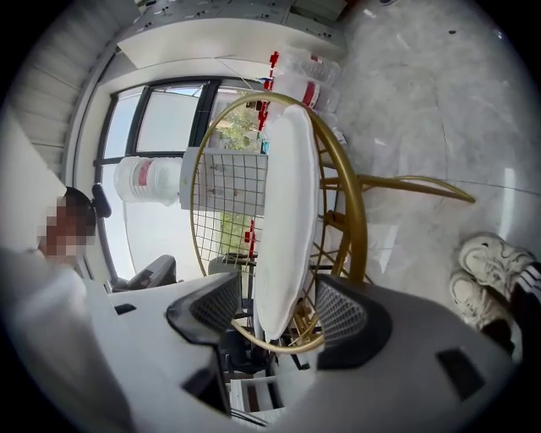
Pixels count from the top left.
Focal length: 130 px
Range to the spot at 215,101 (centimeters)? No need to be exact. 100 centimeters.
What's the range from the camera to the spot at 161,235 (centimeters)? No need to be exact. 111 centimeters.
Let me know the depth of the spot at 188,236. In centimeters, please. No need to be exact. 119 centimeters.
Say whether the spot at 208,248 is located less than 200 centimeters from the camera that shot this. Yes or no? Yes.
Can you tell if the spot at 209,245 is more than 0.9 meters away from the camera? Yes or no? Yes.
